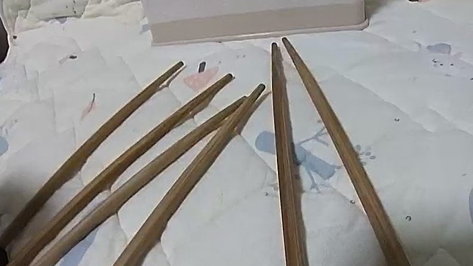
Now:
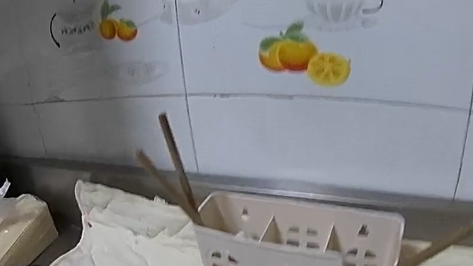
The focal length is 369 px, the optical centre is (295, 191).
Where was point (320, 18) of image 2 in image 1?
out of view
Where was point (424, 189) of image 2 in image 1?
out of view
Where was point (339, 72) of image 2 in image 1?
out of view
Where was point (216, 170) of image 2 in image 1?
out of view
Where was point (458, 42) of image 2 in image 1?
out of view
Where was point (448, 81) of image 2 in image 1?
out of view
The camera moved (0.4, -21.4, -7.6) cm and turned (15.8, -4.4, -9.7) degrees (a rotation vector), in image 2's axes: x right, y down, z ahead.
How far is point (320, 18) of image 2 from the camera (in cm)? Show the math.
Match in image 1: out of view, so can't triangulate
Depth by eye ~ 34.7 cm
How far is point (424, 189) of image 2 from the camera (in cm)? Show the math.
Match in image 1: out of view, so can't triangulate
Depth by eye ~ 41.9 cm
